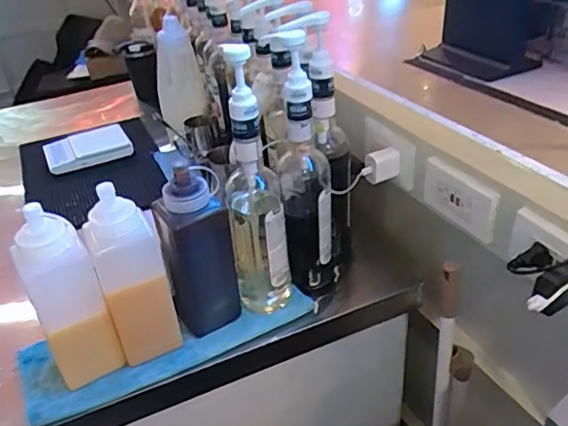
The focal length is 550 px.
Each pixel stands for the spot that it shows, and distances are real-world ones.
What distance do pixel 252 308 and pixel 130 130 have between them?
0.757 m

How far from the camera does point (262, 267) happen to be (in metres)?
0.787

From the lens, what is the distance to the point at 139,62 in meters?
1.386

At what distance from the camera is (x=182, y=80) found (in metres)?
1.214

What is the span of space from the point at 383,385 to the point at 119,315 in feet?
1.514

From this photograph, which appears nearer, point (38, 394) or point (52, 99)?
point (38, 394)

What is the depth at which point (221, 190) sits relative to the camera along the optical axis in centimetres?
69.7

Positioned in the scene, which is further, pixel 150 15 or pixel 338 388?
pixel 150 15

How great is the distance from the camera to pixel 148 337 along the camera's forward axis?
71.2 cm

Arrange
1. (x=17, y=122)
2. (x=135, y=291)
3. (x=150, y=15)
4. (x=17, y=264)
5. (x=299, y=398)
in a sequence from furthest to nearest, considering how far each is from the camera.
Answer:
(x=17, y=122) > (x=150, y=15) > (x=299, y=398) > (x=135, y=291) > (x=17, y=264)

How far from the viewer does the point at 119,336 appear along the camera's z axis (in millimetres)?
696

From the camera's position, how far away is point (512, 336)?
0.768m

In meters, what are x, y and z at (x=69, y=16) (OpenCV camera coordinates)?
(-0.839, -0.766, 2.150)

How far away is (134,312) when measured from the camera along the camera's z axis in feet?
2.250

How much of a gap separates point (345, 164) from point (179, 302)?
0.297m

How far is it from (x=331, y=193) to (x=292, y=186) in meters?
0.056

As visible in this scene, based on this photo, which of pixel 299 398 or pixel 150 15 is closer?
pixel 299 398

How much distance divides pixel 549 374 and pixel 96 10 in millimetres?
2353

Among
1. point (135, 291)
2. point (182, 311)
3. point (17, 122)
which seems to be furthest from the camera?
point (17, 122)

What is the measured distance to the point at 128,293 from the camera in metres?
0.668

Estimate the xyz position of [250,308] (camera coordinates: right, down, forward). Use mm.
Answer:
(-49, 138, 793)

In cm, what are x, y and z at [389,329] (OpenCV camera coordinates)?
(16.0, 17.6, 83.3)

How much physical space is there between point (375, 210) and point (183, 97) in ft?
2.094
